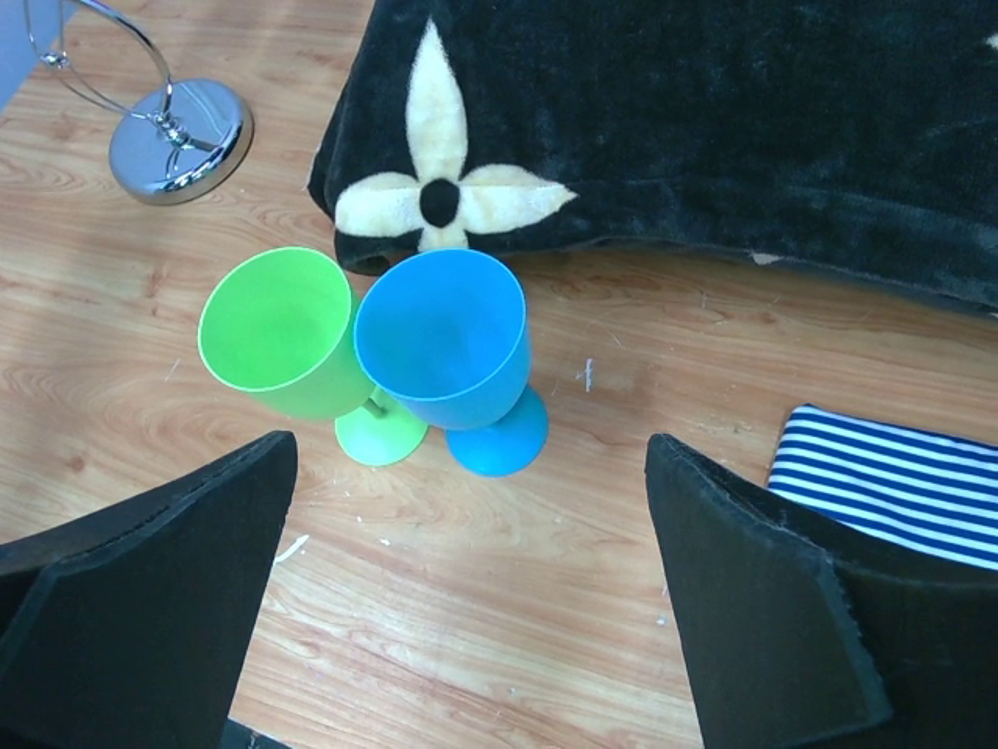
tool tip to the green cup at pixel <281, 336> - 9.9 inches
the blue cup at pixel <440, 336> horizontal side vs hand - left
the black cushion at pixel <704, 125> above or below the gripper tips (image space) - above
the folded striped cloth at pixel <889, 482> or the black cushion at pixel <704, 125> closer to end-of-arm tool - the black cushion
